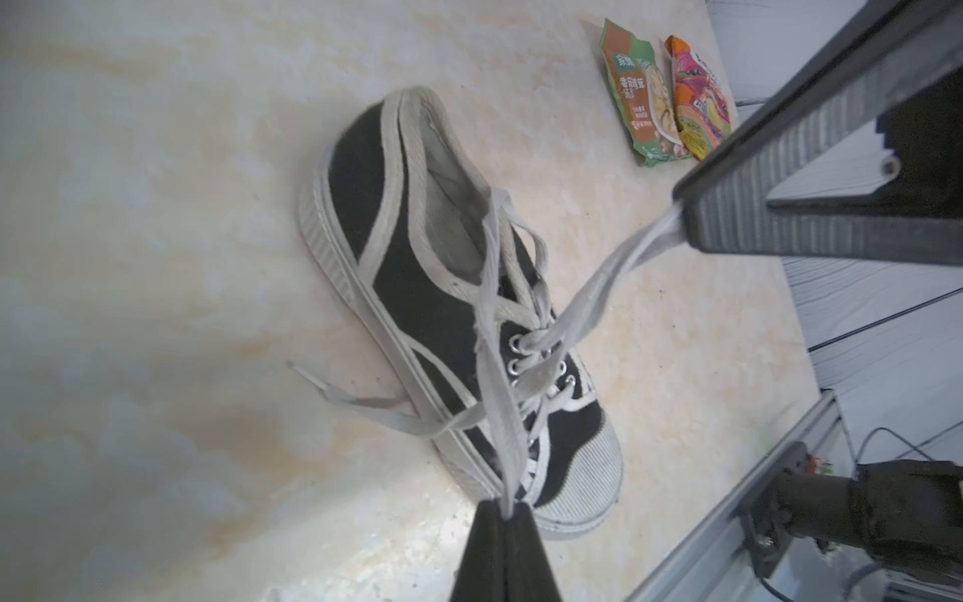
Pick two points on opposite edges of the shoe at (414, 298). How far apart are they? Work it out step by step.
True span ≈ 21.9 cm
Edge pixels: (319, 167), (584, 532)
Span in the image = √((584 - 319)² + (532 - 167)²) = 451 px
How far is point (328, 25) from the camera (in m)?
0.20
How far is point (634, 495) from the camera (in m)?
0.27
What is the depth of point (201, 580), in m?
0.13
